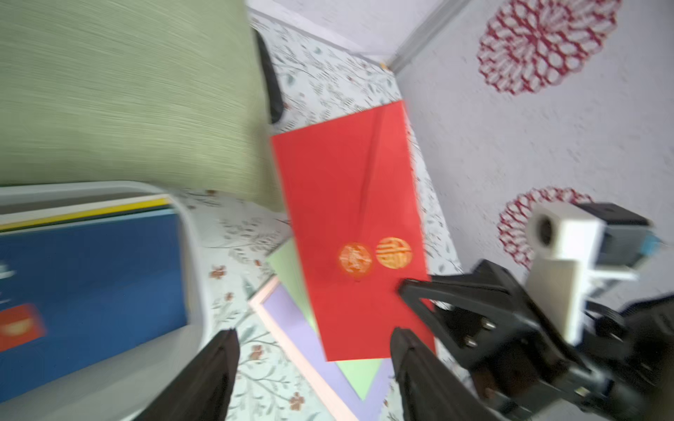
Set the gripper width for the red envelope at pixel column 342, row 160: how wide is it? I need it in mm. Format: JSON

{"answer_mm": 97}

How big is the red envelope at pixel column 342, row 160 along its longest side? I need it in mm. Format: JSON

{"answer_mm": 189}

In the actual world, the red envelope at pixel column 342, row 160 is how far from the gold seal at pixel column 394, row 252? I need it in mm. Format: JSON

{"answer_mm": 76}

Can you tell whether the gold seal at pixel column 394, row 252 is broader than 55 mm? Format: JSON

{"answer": false}

